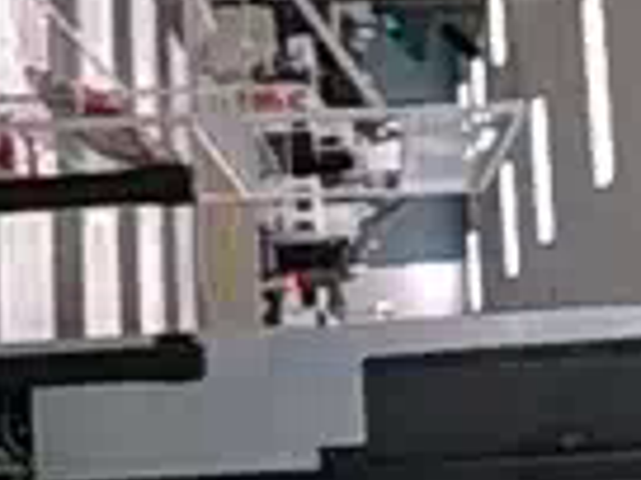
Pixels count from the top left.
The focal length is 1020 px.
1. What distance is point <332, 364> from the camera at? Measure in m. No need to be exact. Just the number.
2.30
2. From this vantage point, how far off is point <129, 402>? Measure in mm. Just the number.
2323
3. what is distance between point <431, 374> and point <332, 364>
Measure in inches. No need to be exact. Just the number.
29
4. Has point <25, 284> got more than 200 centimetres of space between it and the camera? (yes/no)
Yes.
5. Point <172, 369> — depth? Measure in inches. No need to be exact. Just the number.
69
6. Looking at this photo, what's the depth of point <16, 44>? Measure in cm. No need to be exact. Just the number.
358
